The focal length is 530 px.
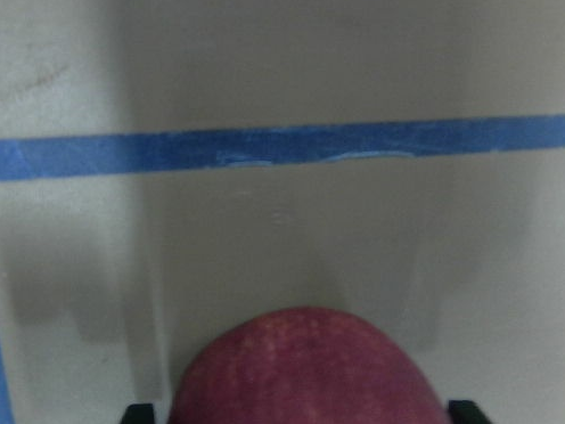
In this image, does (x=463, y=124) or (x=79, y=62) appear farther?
(x=463, y=124)

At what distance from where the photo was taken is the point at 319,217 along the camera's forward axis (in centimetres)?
14.9

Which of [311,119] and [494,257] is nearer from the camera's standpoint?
[311,119]

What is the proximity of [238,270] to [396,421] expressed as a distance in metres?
0.056

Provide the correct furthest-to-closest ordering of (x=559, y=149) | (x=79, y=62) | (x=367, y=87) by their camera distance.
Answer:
(x=559, y=149) → (x=367, y=87) → (x=79, y=62)

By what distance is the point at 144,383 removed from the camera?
151 millimetres

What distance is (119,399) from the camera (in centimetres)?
15.1

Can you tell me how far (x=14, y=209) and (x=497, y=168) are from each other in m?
0.133

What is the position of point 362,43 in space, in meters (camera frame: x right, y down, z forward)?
(0.020, -0.043, 0.136)

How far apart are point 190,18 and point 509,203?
108 millimetres

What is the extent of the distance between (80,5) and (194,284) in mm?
75

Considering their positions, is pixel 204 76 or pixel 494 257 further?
pixel 494 257

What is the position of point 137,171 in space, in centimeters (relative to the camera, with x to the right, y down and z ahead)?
(-3.6, -1.0, 13.1)

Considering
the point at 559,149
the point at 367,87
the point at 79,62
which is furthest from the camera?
the point at 559,149

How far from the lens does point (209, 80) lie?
129 millimetres

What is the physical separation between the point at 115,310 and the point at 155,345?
0.016m

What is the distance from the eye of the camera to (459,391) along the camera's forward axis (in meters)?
0.184

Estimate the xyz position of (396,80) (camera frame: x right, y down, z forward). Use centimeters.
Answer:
(3.0, -3.5, 14.2)

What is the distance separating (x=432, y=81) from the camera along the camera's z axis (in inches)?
5.70

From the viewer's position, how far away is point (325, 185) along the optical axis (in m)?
0.146

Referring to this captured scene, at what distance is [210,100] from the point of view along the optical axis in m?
0.131

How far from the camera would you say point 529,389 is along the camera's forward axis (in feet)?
0.633

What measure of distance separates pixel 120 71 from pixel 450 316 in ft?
0.406
